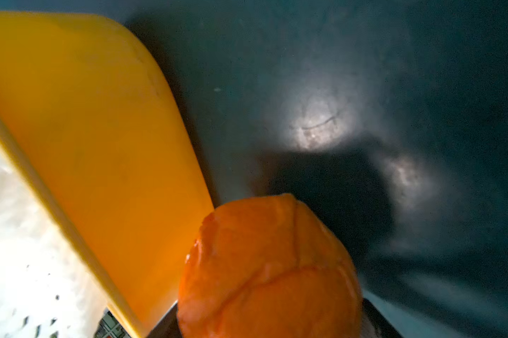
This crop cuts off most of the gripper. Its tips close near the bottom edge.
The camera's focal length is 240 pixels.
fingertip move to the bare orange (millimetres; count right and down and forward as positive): [+0, -26, -14]
